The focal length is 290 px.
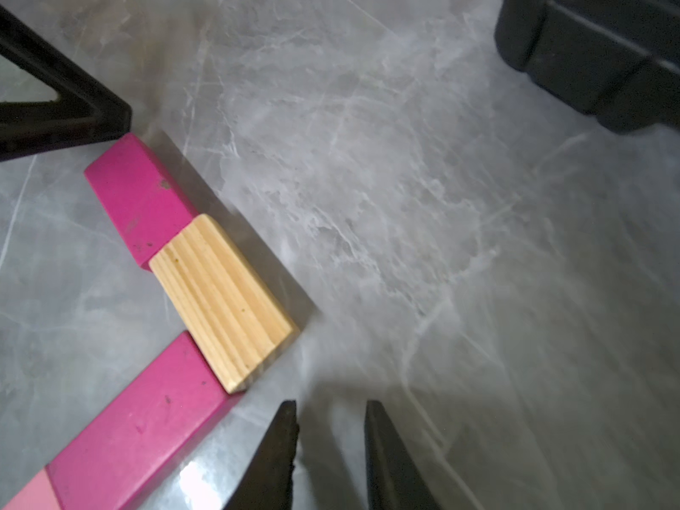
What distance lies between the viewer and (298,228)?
0.123 m

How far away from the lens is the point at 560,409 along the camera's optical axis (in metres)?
0.095

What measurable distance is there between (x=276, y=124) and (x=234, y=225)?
52 millimetres

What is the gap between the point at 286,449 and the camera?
7.5 cm

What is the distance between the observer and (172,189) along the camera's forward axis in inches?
4.71

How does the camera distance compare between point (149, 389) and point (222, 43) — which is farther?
point (222, 43)

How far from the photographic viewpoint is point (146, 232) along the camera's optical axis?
114mm

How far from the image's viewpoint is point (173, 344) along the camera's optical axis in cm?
10.0

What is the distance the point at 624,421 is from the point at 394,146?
0.390 feet

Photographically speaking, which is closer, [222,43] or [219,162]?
[219,162]

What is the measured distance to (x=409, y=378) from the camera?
0.102 m

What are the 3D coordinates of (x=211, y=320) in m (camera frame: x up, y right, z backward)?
(-0.022, -0.046, -0.101)

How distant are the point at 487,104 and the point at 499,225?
0.178 ft

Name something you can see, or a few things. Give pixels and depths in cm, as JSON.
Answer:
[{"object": "wood block", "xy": [225, 300], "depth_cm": 10.3}]

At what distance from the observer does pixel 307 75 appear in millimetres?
147

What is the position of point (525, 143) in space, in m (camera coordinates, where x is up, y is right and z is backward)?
(0.043, 0.077, -0.122)

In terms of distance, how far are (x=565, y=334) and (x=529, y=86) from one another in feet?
0.326

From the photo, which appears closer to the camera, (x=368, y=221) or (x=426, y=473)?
(x=426, y=473)
